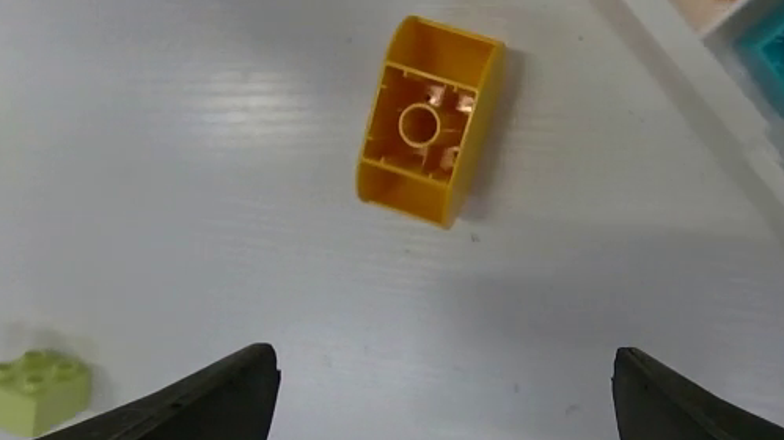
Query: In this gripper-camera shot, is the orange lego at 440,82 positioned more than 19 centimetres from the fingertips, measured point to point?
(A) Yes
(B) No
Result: (B) No
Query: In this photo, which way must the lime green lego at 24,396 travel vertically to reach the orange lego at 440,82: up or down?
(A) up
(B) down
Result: (A) up
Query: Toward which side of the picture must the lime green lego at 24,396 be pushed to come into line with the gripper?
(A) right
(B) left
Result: (A) right
